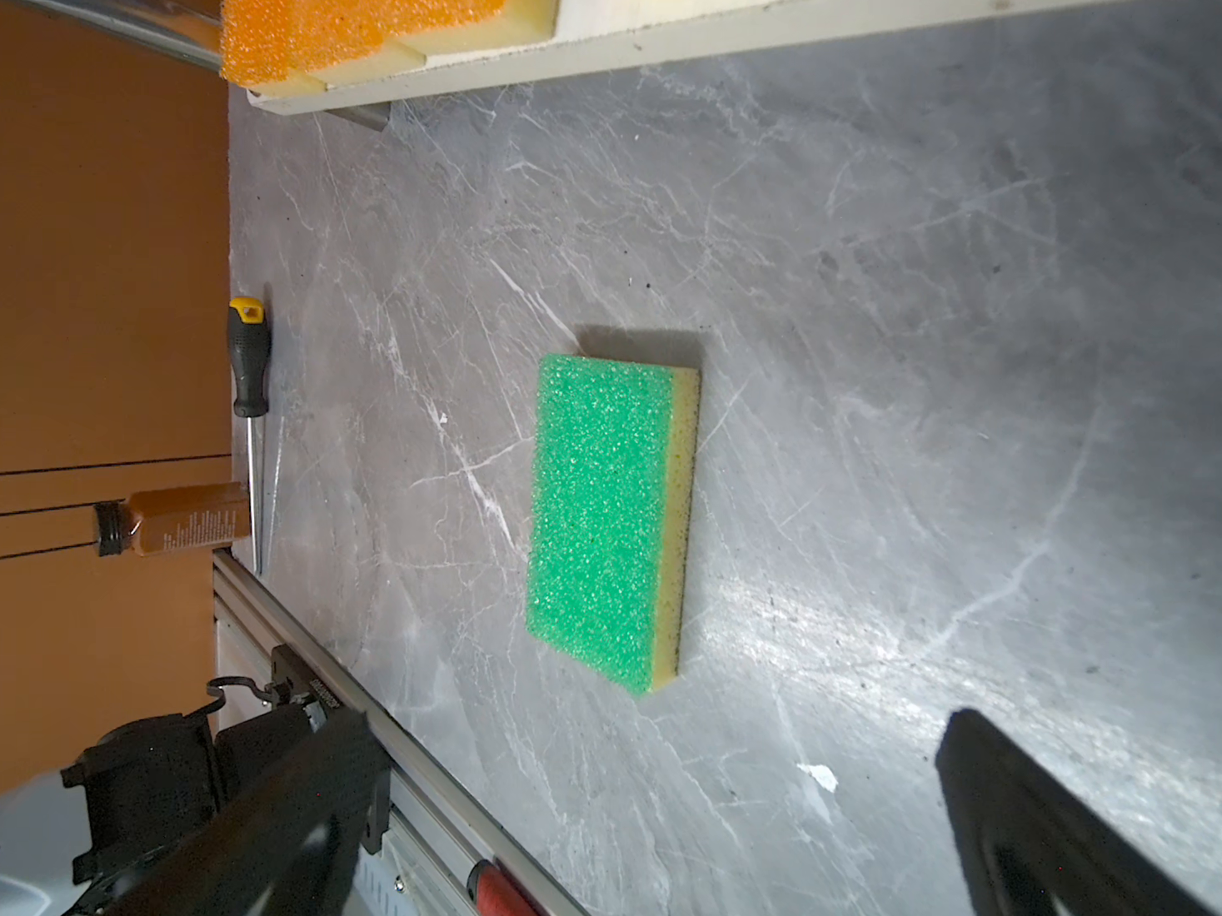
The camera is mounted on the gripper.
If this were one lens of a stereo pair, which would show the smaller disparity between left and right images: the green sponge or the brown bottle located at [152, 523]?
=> The brown bottle
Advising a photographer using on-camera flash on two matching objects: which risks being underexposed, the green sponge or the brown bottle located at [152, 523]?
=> The brown bottle
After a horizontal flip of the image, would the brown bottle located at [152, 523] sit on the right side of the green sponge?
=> Yes
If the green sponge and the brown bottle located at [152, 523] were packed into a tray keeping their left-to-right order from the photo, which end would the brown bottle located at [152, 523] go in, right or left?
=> Left
